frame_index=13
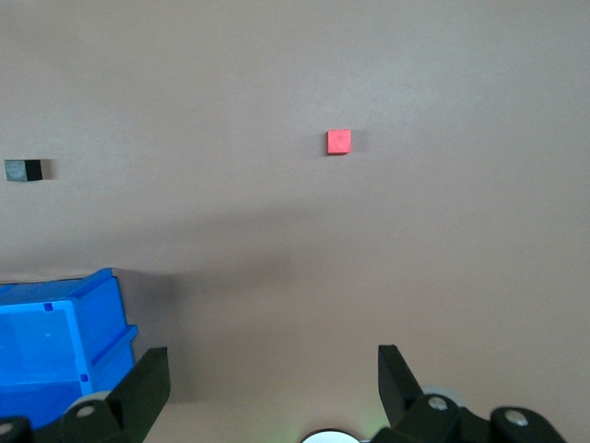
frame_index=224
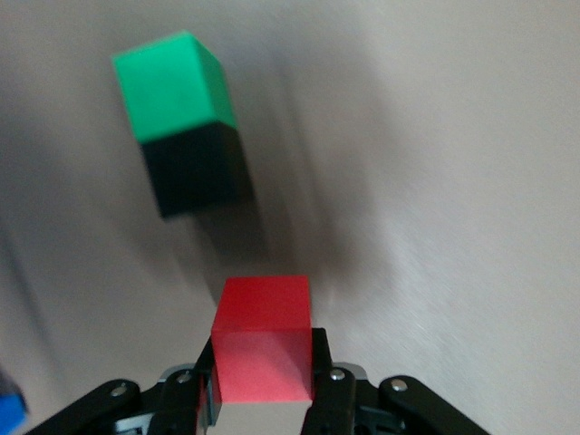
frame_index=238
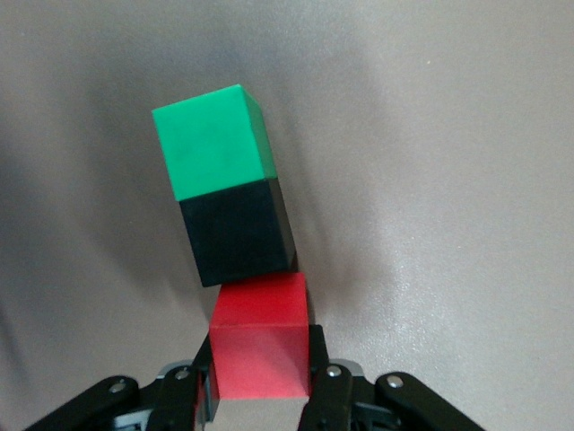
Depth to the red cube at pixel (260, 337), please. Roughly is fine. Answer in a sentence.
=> In camera coordinates, the red cube at pixel (260, 337) has a depth of 5 inches.
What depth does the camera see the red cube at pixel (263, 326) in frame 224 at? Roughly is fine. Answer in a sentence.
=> The camera sees the red cube at pixel (263, 326) in frame 224 at a depth of 5 inches.
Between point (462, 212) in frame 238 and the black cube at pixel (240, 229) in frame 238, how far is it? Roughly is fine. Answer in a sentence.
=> The Euclidean distance from the black cube at pixel (240, 229) in frame 238 to point (462, 212) in frame 238 measures 4 inches.
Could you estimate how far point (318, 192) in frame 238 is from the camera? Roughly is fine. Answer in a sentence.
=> The depth of point (318, 192) in frame 238 is 6 inches.
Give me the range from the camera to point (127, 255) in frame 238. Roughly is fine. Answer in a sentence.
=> Judging by eye, point (127, 255) in frame 238 is 7 inches from the camera.
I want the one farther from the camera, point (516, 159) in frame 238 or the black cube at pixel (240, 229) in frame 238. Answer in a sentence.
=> In terms of distance to the camera, between point (516, 159) in frame 238 and the black cube at pixel (240, 229) in frame 238 the larger belongs to point (516, 159) in frame 238.
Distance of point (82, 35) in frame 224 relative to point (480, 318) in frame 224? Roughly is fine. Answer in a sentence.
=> Point (480, 318) in frame 224 and point (82, 35) in frame 224 are 10 inches apart.
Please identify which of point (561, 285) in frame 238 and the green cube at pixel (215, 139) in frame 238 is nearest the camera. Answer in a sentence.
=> Point (561, 285) in frame 238 and the green cube at pixel (215, 139) in frame 238 differ in depth, and the closer of them is the green cube at pixel (215, 139) in frame 238.
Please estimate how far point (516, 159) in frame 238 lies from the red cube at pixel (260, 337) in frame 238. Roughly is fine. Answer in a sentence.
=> The estimated distance from the red cube at pixel (260, 337) in frame 238 to point (516, 159) in frame 238 is 5 inches.
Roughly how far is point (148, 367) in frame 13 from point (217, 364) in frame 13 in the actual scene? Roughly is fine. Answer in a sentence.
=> From point (148, 367) in frame 13 to point (217, 364) in frame 13 it is 24 inches.
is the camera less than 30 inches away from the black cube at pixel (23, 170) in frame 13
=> yes
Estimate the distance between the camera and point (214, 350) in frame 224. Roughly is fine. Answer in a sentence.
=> Point (214, 350) in frame 224 lies at roughly 5 inches from the camera.
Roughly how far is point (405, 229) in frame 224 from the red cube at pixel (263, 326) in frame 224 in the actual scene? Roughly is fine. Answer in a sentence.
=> The 3D distance between point (405, 229) in frame 224 and the red cube at pixel (263, 326) in frame 224 comes to 3 inches.
